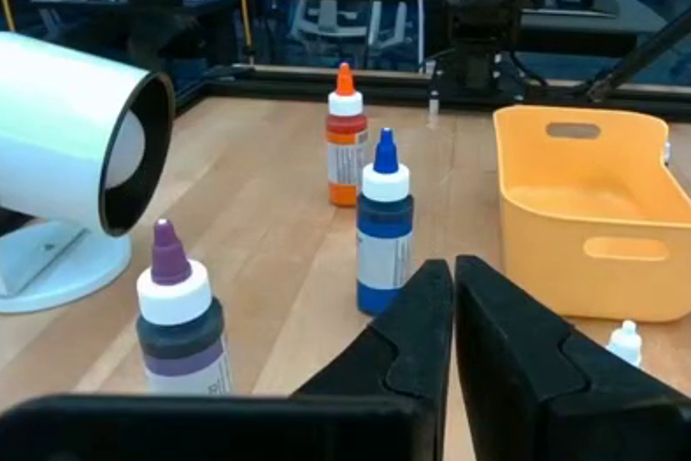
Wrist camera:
Q: From which side of the photo should a sideways-moving cover start so that the white cylinder at pixel (25, 99) stays visible longer than the blue bottle at pixel (384, 200), left or right?
Options: right | left
A: right
Q: If tape were laid horizontally from the left edge of the picture, which would it reach using less tape, the blue bottle at pixel (384, 200) or the white cylinder at pixel (25, 99)?
Options: the blue bottle | the white cylinder
A: the white cylinder
